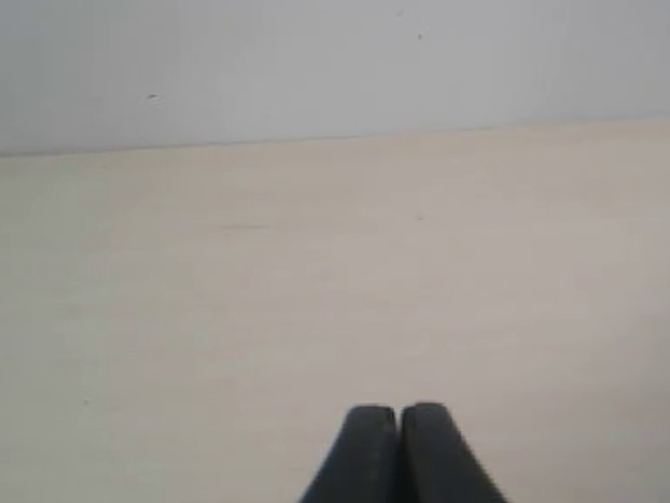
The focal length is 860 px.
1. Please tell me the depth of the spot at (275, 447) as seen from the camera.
0.399 m
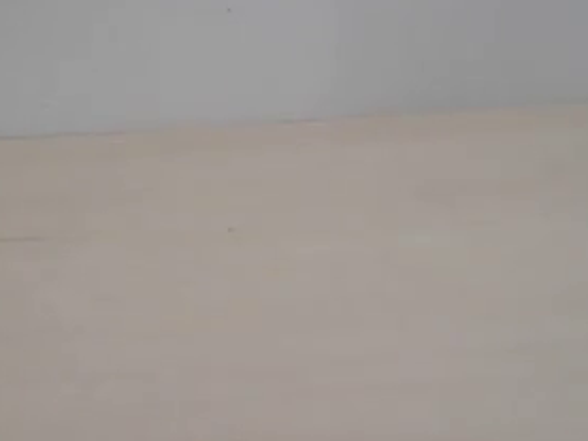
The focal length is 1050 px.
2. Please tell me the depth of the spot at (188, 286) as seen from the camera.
0.525 m
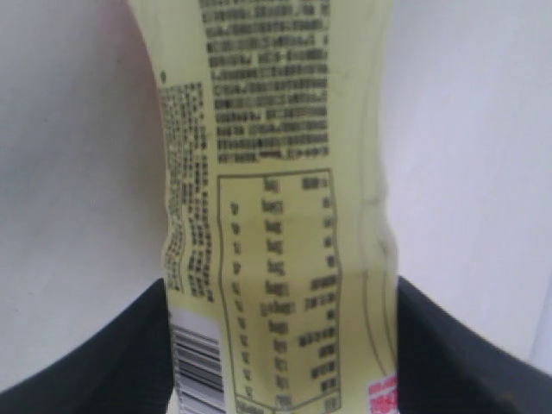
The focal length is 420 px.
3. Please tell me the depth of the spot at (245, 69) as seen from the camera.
0.072 m
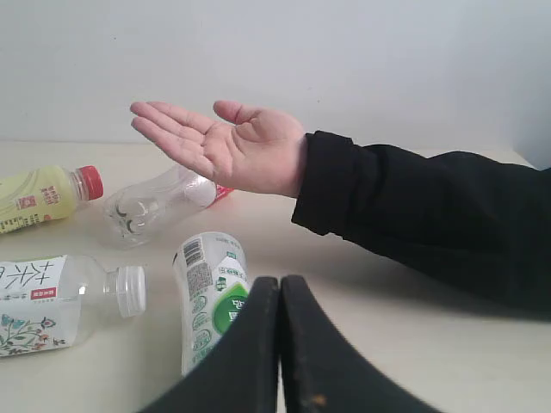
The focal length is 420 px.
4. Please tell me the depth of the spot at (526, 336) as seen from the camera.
0.369 m
